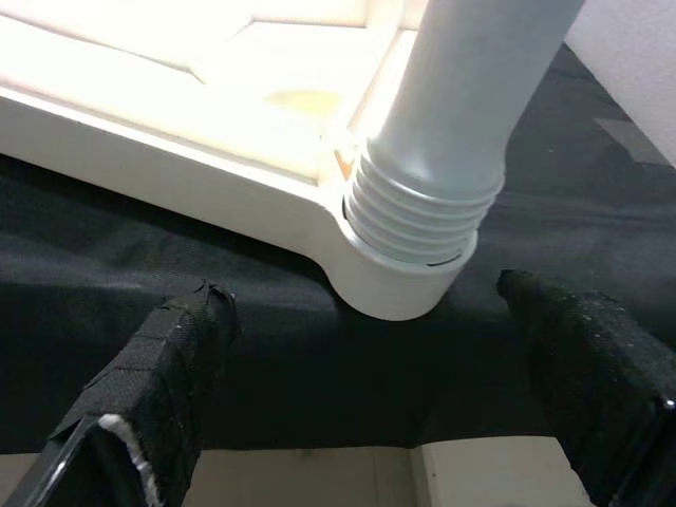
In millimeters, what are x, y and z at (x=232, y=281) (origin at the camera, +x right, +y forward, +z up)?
(-46, 179, -11)

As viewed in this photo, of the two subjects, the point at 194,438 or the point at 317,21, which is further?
the point at 317,21

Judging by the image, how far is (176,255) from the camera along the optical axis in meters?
0.183

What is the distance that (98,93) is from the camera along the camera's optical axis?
0.194 m

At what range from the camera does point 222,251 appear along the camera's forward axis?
0.189 m

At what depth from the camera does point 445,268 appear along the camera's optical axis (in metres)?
0.156

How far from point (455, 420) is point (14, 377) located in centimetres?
20.2

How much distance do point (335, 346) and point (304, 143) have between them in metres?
0.091

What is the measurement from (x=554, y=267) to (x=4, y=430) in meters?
0.271

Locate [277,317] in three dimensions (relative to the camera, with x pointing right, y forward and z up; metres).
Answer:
(-0.027, 0.177, -0.025)

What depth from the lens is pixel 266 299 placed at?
0.178m

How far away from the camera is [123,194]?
20.2cm

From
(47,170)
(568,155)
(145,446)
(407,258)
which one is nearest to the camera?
(145,446)

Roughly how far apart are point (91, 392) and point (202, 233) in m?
0.137

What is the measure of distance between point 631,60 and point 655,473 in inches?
17.20

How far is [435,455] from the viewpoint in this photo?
2.456ft

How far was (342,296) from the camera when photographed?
180mm

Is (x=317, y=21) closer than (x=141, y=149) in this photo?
No

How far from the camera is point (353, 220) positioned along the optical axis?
15.5 centimetres

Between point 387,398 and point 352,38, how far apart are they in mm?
298

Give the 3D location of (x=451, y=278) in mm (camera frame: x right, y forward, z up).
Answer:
(41, 165, -9)

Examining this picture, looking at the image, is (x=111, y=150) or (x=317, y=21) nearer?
(x=111, y=150)

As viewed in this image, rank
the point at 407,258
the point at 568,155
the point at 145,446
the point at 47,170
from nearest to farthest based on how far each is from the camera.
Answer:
the point at 145,446 → the point at 407,258 → the point at 47,170 → the point at 568,155
